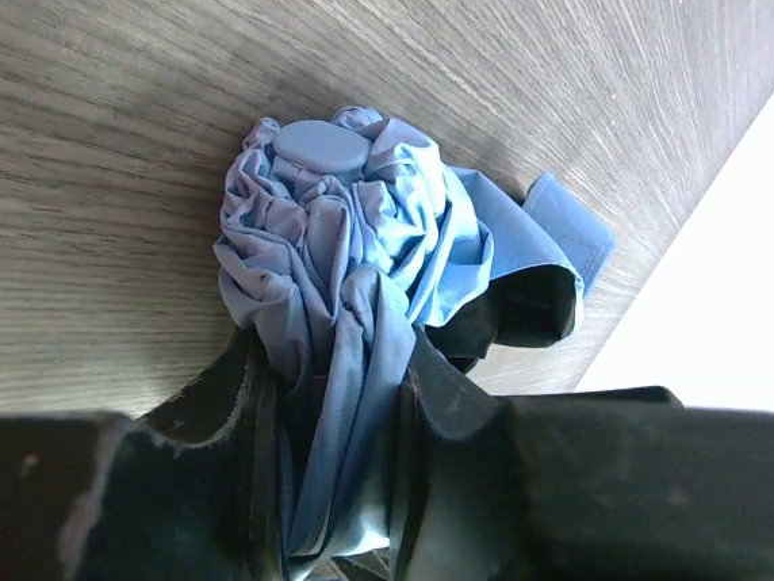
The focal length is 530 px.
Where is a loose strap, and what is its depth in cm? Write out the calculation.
Pixel: (574, 226)
Edge pixels: (537, 179), (601, 267)
Size in the image = √((601 - 537)² + (267 - 179)²) = 109 px
Real size ≈ 4.7 cm
Distance = focal length · real size / size in the image = 530 · 4.7 / 109 = 22.9 cm
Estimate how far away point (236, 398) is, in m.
0.085
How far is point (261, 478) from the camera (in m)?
0.083
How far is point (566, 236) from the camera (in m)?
0.227
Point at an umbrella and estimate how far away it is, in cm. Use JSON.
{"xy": [347, 229], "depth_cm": 10.5}
